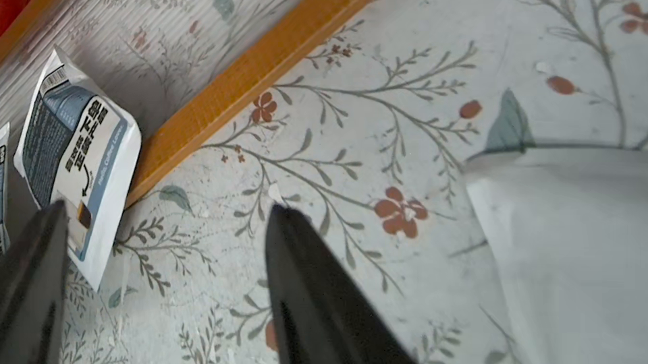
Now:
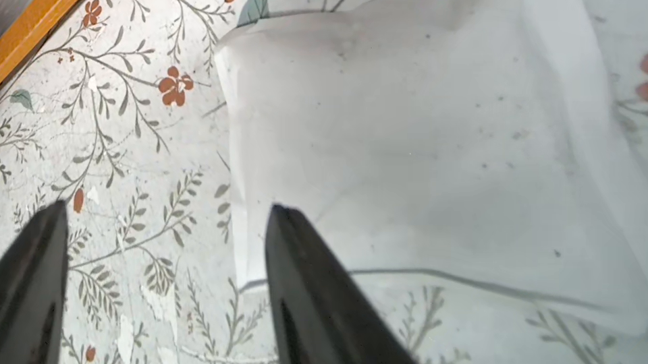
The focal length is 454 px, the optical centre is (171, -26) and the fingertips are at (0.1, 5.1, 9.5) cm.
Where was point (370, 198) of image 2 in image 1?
out of view
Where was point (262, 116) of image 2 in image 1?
[571, 280]
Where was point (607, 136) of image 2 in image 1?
out of view
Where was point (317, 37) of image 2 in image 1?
[643, 187]
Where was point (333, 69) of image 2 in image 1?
out of view
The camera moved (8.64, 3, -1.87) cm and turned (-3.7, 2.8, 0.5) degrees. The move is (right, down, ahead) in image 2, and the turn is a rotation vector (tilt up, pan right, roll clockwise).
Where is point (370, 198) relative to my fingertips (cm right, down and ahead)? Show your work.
Same point in image 1: out of view, so can't triangulate
Depth by eye ≈ 15.6 cm
Right of the camera ≈ 6.9 cm
Down from the camera ≈ 7.2 cm
Offset = (right, down, depth) - fingertips = (6.9, 7.2, 15.6) - (0.1, 5.1, 9.5) = (6.8, 2.1, 6.1) cm
Between the fingers? no
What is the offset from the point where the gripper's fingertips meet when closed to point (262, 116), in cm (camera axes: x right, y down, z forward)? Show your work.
Same point in image 1: (571, 280)
Lens distortion: small
With the camera's turn undone = (571, 280) rotated by (3.7, -2.8, -0.5) degrees = (521, 225)
Parallax in x = 521 - 262 = 259 px
Pixels from centre = 521 - 171 = 350 px
Depth = (focal length × move right - pixels from centre × move ahead) / parallax = (454 × 8.64 - 350 × (-1.87)) / 259 = (3922.56 - (-654.5)) / 259 = 4577.06 / 259 = 17.7 cm
Right of the camera ≈ 3.5 cm
Down from the camera ≈ 5.1 cm
Offset = (right, down, depth) - fingertips = (3.5, 5.1, 17.7) - (0.1, 5.1, 9.5) = (3.4, 0.0, 8.2) cm
Between the fingers? no
